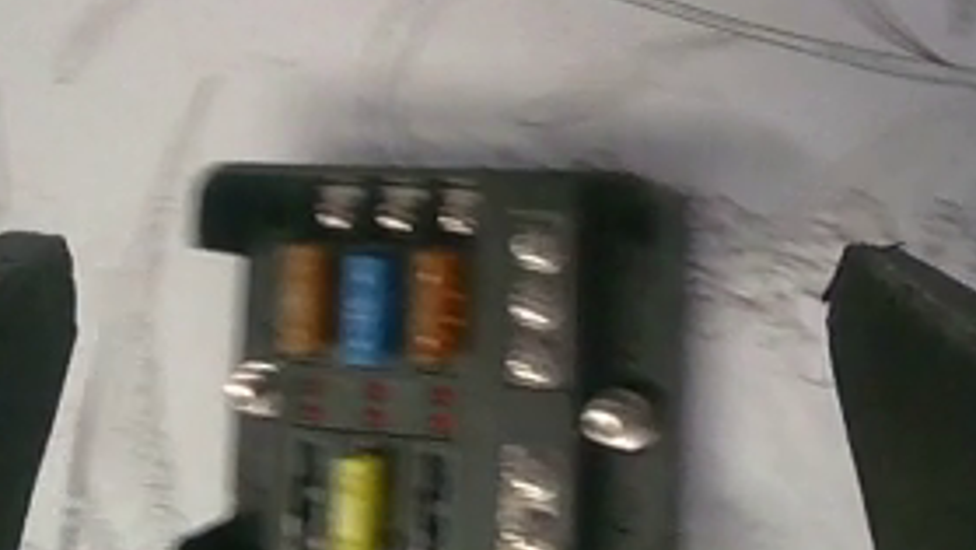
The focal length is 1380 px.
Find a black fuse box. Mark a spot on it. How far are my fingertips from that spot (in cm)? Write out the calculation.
Where the fingertips would meet: pixel (416, 273), depth ≈ 14.9 cm
Black fuse box: pixel (453, 394), depth ≈ 24.3 cm
Forward = object depth − fingertip depth = 24.3 − 14.9 = 9.4 cm
Right of the fingertips ≈ 0.3 cm
Down from the fingertips ≈ 3.3 cm
Distance = √(forward² + right² + down²) = √(9.4² + 0.3² + 3.3²) = 10.0 cm
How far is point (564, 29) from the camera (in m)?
0.27
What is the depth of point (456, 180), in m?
0.25
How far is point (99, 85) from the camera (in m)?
0.30
